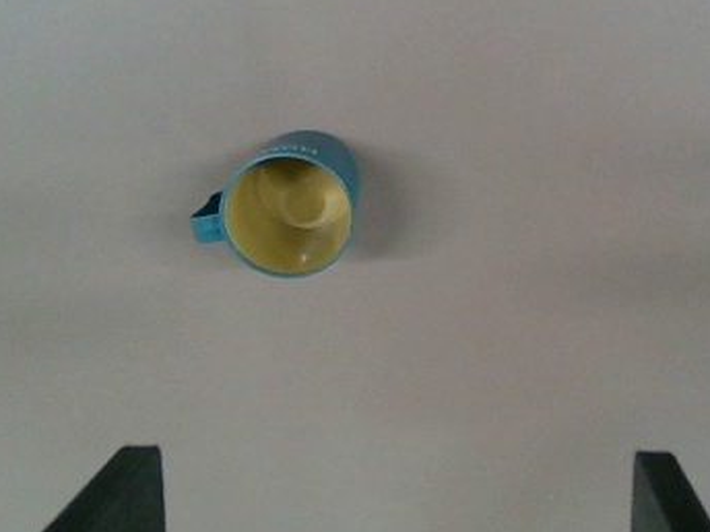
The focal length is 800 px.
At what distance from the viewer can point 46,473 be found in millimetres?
696

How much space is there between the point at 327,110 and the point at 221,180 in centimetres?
9.4

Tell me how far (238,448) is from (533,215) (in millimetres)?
302

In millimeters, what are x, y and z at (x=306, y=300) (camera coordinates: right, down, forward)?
(-35, 25, 626)

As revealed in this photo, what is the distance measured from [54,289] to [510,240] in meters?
0.346

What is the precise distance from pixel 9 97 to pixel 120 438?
27.7cm

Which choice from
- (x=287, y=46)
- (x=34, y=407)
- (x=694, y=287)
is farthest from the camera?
(x=34, y=407)

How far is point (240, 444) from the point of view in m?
0.674

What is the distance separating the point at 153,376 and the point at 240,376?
67mm

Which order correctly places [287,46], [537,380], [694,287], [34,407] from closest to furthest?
1. [287,46]
2. [694,287]
3. [537,380]
4. [34,407]

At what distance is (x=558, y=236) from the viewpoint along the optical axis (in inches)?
23.28

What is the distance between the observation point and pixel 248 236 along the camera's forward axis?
0.540 m

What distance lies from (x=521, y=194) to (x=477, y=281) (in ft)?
0.247

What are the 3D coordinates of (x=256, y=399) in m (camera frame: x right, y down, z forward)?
(-0.075, 0.103, 0.659)

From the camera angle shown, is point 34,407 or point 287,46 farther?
point 34,407

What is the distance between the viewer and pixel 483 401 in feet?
2.112

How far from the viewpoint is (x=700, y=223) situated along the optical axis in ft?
1.895

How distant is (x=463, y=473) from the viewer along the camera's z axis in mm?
668

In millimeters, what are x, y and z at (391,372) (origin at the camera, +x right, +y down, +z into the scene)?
(30, 82, 641)

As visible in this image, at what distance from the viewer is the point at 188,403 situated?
66.5 centimetres

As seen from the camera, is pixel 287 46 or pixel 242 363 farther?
pixel 242 363

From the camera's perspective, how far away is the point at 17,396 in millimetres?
674

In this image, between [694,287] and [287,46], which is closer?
[287,46]
